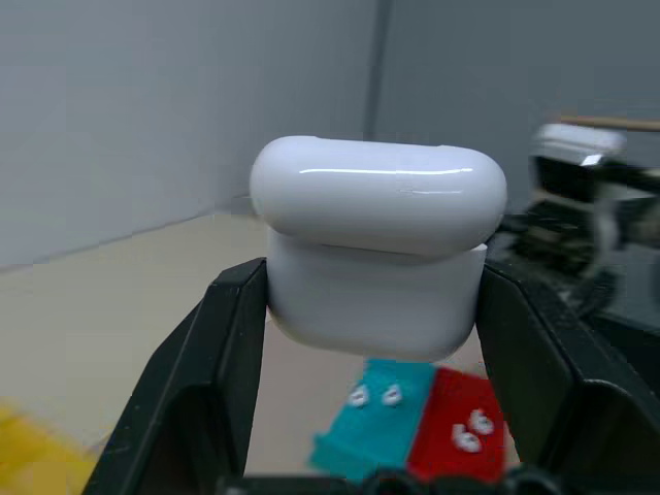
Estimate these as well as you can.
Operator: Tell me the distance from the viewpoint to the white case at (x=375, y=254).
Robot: 8.6 cm
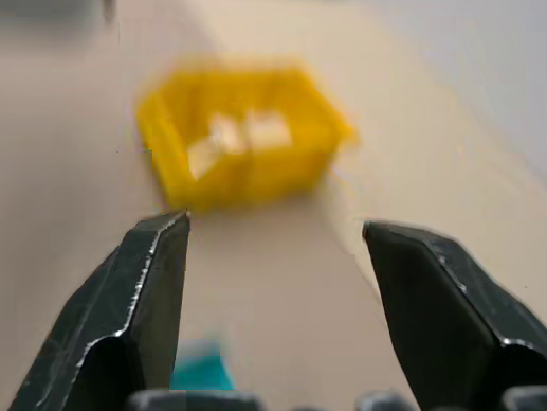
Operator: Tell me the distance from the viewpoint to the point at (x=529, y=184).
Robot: 60.5 cm
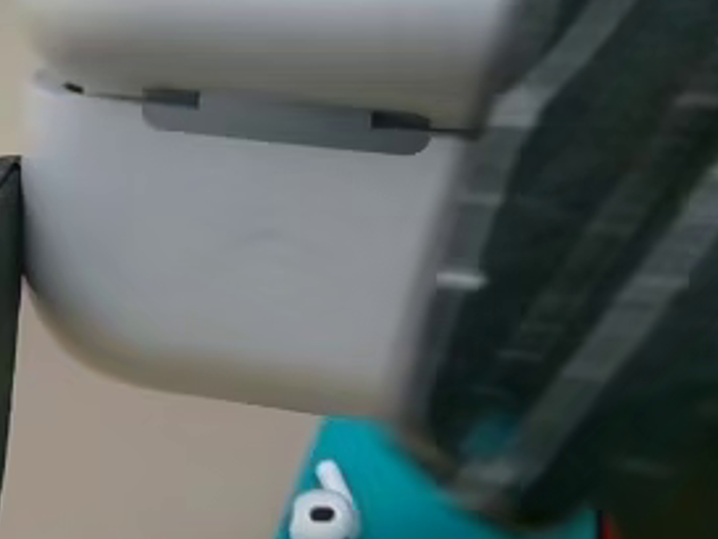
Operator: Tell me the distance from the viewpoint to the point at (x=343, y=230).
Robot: 8.3 cm
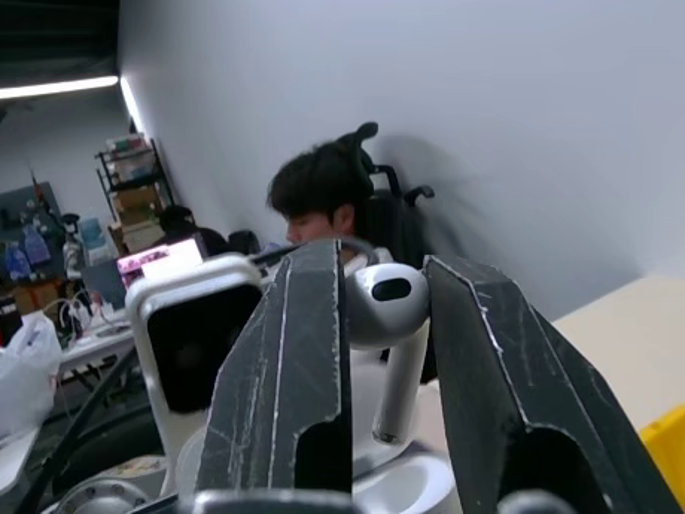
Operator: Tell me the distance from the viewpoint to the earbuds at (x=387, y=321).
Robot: 9.9 cm
